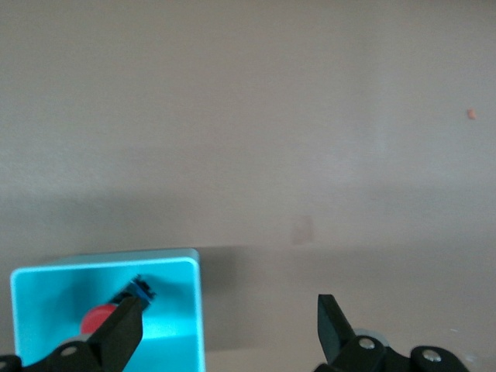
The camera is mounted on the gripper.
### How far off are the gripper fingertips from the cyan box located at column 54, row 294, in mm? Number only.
204

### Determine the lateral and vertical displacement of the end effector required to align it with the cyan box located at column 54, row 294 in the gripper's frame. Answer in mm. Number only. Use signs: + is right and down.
-170, 43

